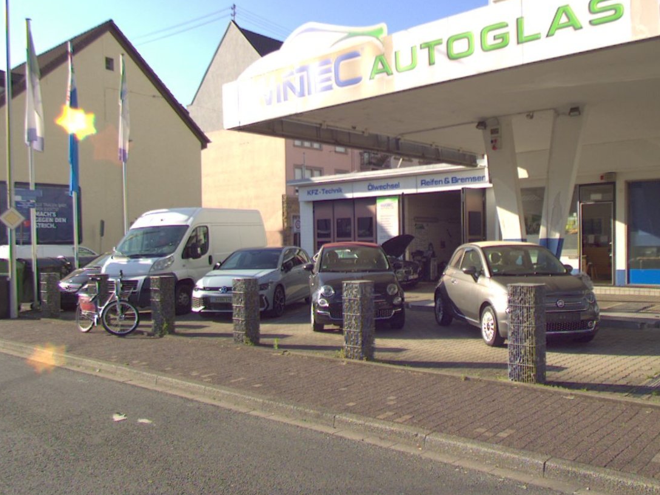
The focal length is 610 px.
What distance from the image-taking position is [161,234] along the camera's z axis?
1530 cm

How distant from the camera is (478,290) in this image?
29.4ft

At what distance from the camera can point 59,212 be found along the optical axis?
30322 mm

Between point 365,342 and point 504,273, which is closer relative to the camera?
point 365,342

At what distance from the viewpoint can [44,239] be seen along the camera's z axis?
97.8 ft

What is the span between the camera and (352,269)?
10805mm

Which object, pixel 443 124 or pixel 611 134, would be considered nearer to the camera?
pixel 443 124

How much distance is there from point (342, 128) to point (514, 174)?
368cm

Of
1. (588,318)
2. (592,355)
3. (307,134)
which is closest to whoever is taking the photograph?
(592,355)

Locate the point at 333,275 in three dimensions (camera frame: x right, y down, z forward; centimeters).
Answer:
(7, 47, 1052)

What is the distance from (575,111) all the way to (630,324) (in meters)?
3.92

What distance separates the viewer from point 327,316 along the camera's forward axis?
999cm

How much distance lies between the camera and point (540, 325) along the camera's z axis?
600 centimetres

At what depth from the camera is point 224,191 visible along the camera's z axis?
45.8 m

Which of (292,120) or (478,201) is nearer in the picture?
(292,120)

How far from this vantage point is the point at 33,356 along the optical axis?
9.94 metres

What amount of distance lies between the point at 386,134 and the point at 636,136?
6469 millimetres

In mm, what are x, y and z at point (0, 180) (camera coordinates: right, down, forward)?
(-14891, -2949, 28473)

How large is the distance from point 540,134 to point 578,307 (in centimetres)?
729

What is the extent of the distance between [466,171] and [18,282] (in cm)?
1375

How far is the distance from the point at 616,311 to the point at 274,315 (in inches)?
264

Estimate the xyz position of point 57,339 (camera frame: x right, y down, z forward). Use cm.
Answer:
(-482, 159, 1106)

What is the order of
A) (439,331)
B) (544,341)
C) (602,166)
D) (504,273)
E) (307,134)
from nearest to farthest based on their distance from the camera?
(544,341)
(504,273)
(439,331)
(307,134)
(602,166)
